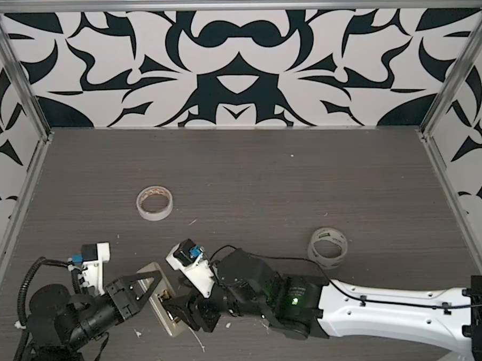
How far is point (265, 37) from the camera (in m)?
1.044
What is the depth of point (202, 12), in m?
0.979
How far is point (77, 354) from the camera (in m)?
0.603
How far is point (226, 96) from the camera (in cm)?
118.6
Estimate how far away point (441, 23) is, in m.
1.025
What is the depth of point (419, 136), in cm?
124.4
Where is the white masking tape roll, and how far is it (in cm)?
(154, 203), 105.2 cm
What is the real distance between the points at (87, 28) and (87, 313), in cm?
70.4
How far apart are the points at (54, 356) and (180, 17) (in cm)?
77.8
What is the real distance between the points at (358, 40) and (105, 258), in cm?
81.9
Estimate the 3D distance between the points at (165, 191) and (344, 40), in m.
0.611
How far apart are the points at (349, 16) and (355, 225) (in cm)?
51.7
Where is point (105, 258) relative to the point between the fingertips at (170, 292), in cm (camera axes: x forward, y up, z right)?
-2.4, 6.8, -10.9
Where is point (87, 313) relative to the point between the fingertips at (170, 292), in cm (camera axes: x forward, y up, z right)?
-8.2, -0.8, -12.1
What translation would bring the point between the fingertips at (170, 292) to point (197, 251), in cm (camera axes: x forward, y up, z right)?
-9.9, 9.4, 5.4
